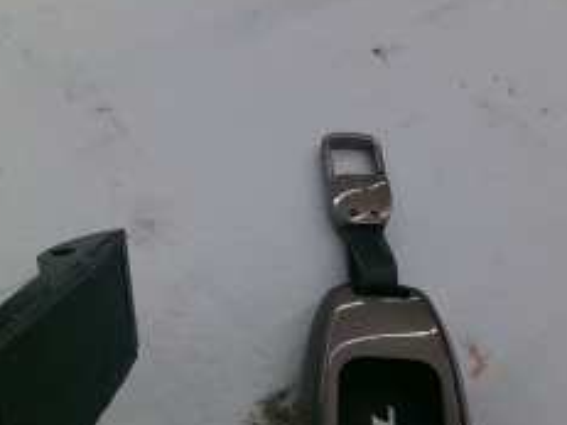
The depth of the spot at column 337, row 357 is 5.2 inches.
Seen from the camera, of the spot at column 359, row 332 and the spot at column 543, row 72 the further one is the spot at column 543, row 72.
The camera is separated from the spot at column 479, row 369 by 6.0 inches.
The spot at column 332, row 399 lies at roughly 5.0 inches from the camera.
The camera is separated from the spot at column 425, row 249 by 6.9 inches.
As the crow flies, the spot at column 425, row 249 to the spot at column 494, row 413 is 2.2 inches.
The z-distance from the camera to the spot at column 494, row 413 is 5.7 inches.
